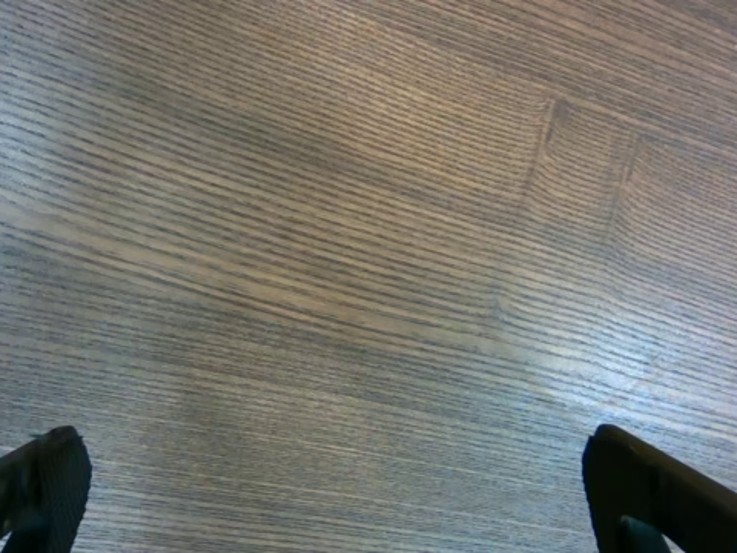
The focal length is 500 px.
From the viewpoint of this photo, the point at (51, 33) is 136 mm away.
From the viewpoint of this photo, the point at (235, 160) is 150 mm away.
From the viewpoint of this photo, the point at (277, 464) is 156 mm away.
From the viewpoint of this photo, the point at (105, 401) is 142 mm away.
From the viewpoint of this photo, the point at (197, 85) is 147 mm away.
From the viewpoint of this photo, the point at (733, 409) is 204 mm away.
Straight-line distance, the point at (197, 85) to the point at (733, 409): 232 mm.
